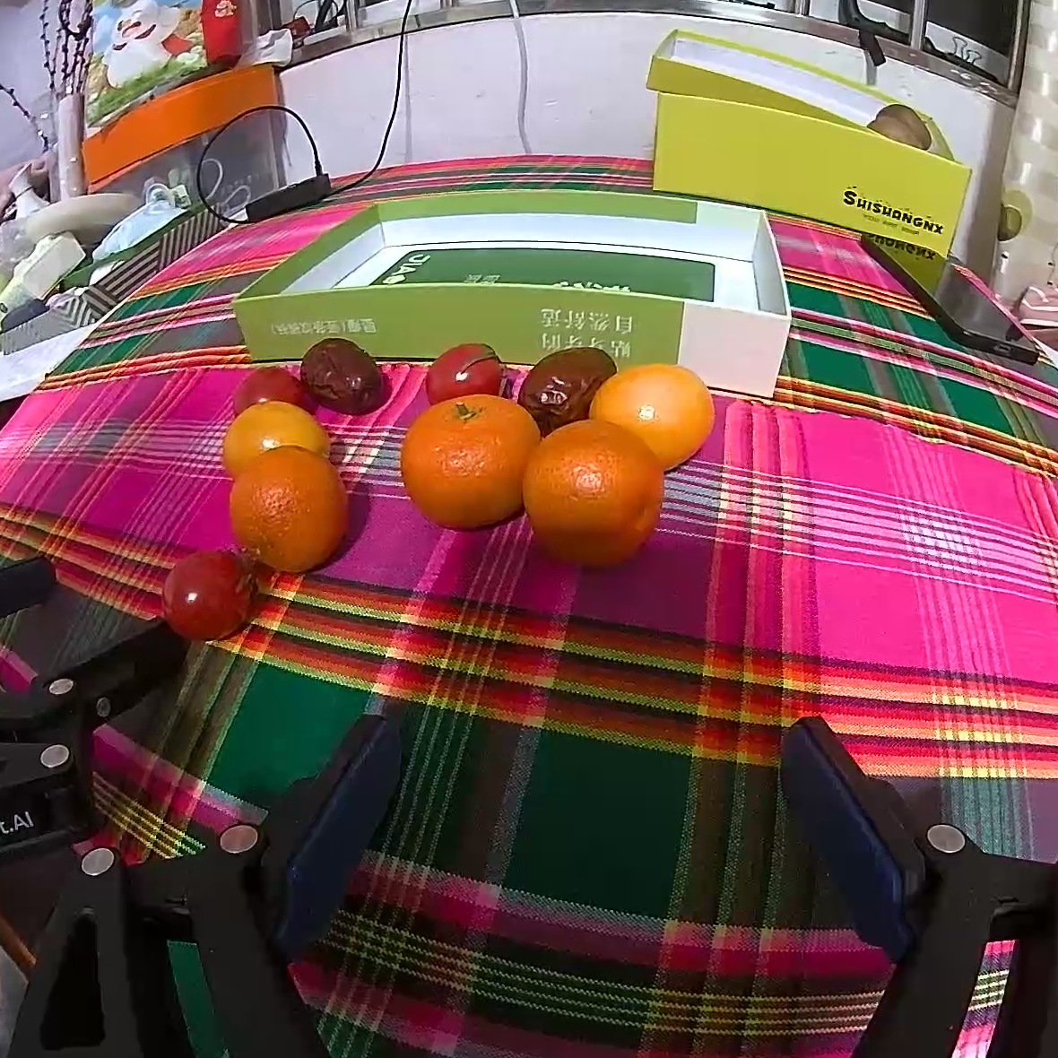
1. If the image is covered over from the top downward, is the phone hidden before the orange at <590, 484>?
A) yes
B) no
A
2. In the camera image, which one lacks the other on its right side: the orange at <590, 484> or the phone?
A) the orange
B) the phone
B
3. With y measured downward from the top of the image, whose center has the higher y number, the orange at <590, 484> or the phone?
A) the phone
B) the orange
B
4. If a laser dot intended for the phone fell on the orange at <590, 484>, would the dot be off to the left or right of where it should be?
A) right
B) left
B
